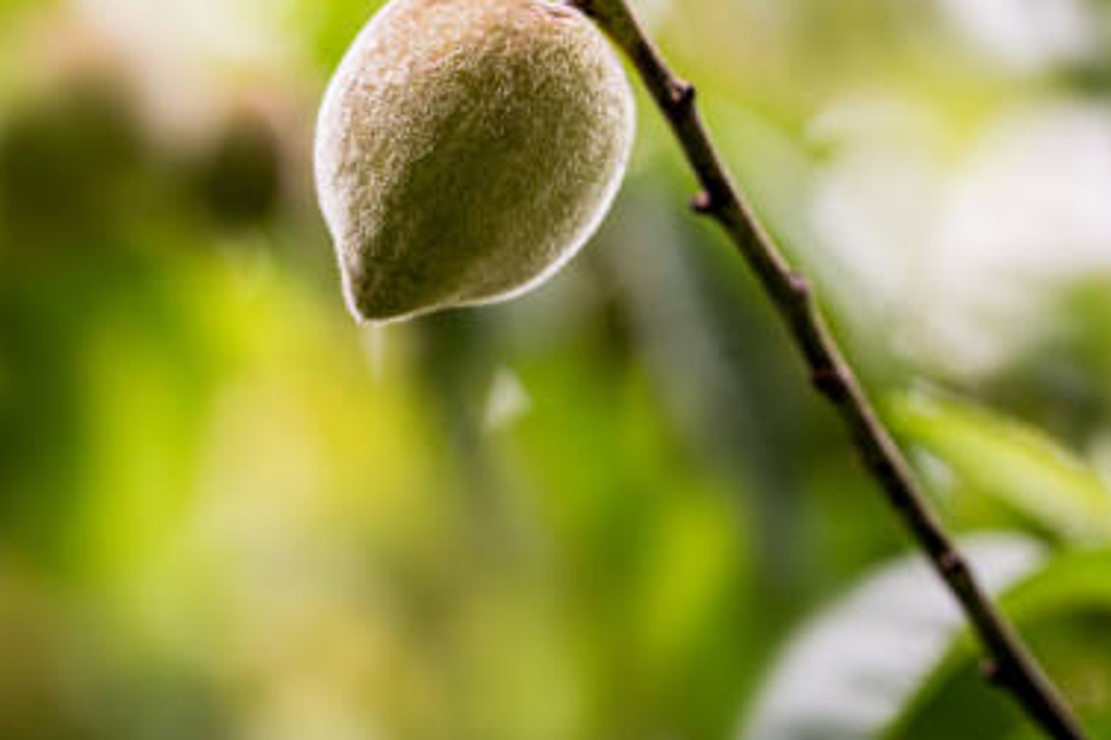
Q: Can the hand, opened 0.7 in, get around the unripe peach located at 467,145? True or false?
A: False
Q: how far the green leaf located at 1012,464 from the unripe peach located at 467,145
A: 3.7 in
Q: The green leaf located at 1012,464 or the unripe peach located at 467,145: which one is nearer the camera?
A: The unripe peach
